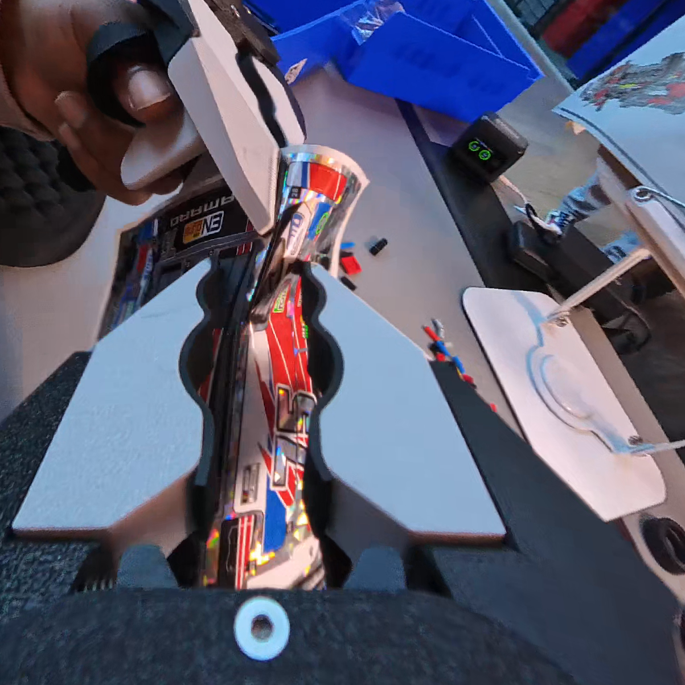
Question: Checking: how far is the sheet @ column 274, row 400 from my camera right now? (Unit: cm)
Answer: around 13.1 cm

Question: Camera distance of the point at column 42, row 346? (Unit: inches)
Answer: around 9.4 in

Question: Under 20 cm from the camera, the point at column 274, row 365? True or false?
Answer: true

